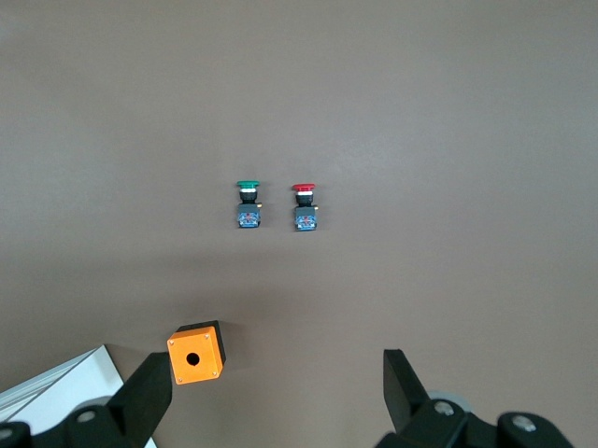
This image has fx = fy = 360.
- the spot at (498, 212) depth estimate: 63.3 cm
- measured depth of the spot at (26, 219): 63.6 cm
- the spot at (29, 246) distance to camera: 64.0 cm
- range the spot at (86, 110) to the spot at (239, 170): 28.3 cm
